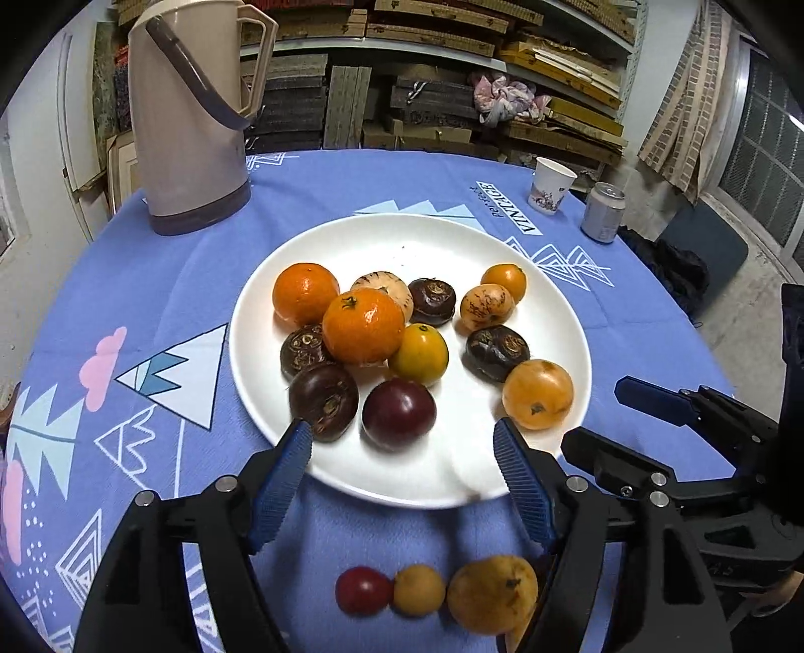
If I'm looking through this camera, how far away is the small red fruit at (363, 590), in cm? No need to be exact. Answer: 11 cm
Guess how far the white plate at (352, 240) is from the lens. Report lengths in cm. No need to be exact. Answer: 27 cm
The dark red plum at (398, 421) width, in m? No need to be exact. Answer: 0.04 m
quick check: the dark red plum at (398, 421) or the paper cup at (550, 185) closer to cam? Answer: The dark red plum
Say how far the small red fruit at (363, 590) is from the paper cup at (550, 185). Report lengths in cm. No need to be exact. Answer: 54 cm
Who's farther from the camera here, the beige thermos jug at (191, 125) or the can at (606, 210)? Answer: The can
